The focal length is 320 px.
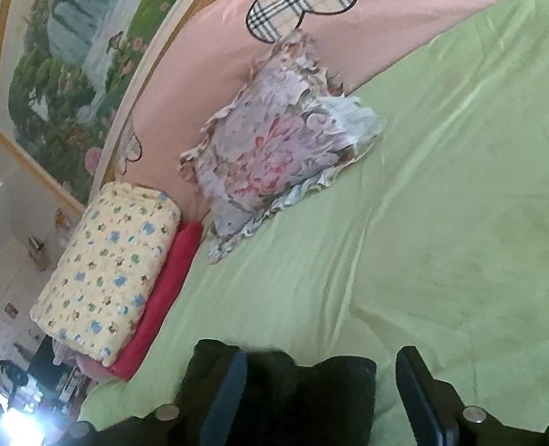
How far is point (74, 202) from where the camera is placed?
5.102 feet

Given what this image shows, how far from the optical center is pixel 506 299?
13.5 cm

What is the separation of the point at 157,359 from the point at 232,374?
0.590 metres

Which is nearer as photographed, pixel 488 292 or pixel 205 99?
pixel 488 292

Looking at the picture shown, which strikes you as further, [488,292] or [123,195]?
[123,195]

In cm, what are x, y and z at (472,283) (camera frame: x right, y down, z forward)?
(11.9, 3.4, 16.2)

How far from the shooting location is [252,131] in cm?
55.2

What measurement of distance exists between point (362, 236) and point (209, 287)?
385 millimetres

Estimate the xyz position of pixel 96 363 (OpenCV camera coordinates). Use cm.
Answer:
(-58.3, 41.1, 82.0)

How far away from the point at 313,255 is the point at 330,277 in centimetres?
6.6

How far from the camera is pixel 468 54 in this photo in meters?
0.344

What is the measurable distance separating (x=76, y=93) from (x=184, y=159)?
75.4 centimetres

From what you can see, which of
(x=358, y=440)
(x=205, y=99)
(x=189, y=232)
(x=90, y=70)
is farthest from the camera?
(x=90, y=70)

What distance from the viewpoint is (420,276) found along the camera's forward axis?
20.7 centimetres

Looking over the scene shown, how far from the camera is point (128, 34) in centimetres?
81.4

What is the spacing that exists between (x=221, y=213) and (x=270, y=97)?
26.2cm

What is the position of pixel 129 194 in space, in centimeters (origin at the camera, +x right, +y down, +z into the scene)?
(-44.5, -9.9, 90.1)

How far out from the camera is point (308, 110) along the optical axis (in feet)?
1.619

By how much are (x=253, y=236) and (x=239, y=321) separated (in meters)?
0.198

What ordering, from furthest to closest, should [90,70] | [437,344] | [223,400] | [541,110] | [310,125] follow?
1. [90,70]
2. [310,125]
3. [541,110]
4. [437,344]
5. [223,400]

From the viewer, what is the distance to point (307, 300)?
33.7cm

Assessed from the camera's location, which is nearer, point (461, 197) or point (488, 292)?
point (488, 292)

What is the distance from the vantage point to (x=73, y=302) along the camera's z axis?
2.317 ft
